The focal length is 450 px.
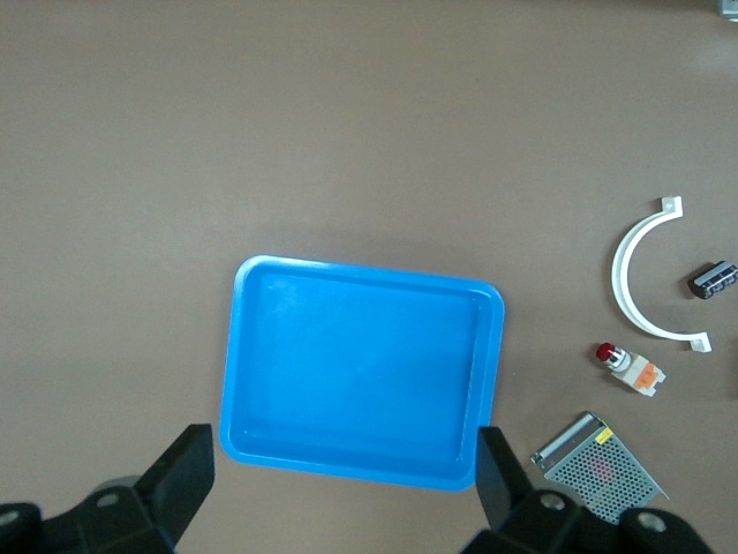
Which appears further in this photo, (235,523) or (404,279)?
(235,523)

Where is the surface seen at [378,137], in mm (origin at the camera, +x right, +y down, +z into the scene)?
(8, -184, 570)

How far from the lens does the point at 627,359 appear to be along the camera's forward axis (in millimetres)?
549

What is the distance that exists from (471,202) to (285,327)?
0.943 ft

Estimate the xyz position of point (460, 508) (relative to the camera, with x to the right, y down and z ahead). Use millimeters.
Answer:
(116, 298, 585)

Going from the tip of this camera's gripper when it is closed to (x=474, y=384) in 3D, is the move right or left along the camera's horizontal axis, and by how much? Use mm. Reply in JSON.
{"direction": "right", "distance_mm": 139}

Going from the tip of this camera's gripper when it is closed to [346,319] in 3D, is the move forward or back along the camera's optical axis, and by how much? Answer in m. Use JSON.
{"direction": "forward", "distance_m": 0.414}

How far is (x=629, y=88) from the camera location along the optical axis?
0.56m

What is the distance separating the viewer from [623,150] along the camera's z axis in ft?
1.86

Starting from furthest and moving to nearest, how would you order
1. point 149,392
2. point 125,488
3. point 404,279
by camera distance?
point 149,392 > point 404,279 > point 125,488

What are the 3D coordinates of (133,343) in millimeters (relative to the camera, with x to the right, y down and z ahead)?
(-314, 81, 583)

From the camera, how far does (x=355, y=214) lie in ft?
1.88

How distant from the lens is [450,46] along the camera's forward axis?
0.56m

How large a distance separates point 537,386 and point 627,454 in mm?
128

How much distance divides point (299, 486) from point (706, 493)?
1.750 feet

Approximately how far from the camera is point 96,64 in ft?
1.87

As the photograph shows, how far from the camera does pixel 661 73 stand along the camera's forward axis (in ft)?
1.85

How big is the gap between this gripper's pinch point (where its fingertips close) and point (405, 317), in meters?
0.42

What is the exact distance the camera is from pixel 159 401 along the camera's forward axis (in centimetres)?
58.6

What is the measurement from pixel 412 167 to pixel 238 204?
229 millimetres

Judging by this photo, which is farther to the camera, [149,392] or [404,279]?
[149,392]

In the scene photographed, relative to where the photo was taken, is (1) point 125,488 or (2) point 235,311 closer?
(1) point 125,488

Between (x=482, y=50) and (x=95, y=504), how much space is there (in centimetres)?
61.2

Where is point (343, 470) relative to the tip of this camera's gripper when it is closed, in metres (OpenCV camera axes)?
(-0.027, 0.173, 0.392)

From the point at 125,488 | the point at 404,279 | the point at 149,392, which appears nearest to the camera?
the point at 125,488

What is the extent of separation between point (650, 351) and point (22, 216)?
83.8cm

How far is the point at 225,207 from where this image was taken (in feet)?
1.89
